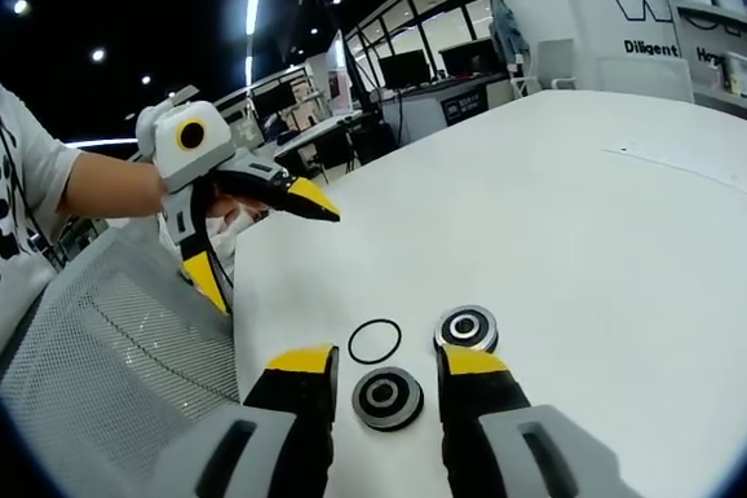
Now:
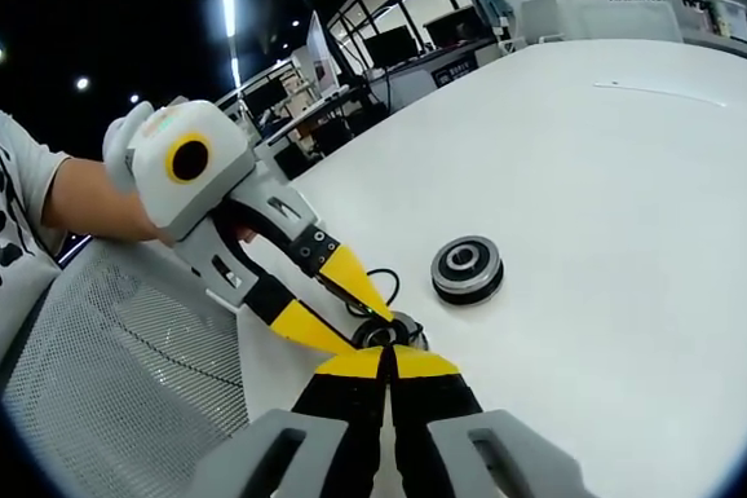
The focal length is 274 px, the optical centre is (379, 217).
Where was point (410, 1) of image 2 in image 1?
[429, 25]
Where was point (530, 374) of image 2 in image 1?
hidden
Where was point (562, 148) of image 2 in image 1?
[566, 218]
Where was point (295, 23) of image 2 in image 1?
[313, 31]
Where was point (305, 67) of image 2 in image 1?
[317, 77]
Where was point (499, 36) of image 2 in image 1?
[512, 73]
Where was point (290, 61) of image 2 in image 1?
[303, 67]
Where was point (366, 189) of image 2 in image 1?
[371, 228]
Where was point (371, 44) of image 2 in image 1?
[385, 63]
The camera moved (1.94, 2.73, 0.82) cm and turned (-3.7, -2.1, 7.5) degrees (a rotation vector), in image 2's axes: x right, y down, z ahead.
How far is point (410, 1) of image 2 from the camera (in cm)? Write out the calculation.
Same point in image 1: (429, 25)
Lens distortion: too large to triangulate
Depth ≈ 323.1 cm
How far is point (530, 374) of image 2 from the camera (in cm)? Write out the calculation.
Same point in image 1: hidden, so can't triangulate
Depth ≈ 9.5 cm
